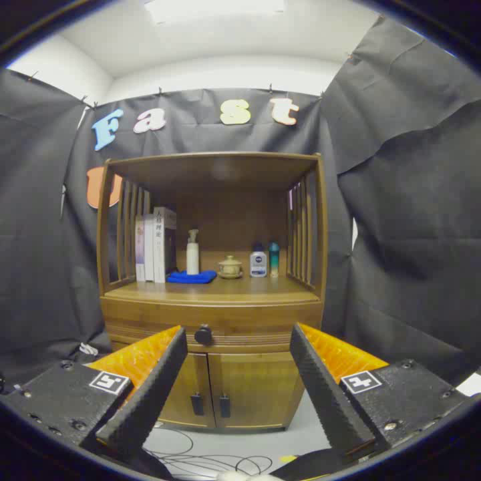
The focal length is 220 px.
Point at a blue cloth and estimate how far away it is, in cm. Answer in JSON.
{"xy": [180, 278], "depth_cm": 67.7}
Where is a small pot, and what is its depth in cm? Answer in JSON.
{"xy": [227, 266], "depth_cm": 74.7}
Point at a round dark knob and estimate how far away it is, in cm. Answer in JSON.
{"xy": [204, 333], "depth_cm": 42.4}
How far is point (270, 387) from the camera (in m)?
0.45
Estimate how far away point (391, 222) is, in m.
0.73
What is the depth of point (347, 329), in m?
0.98
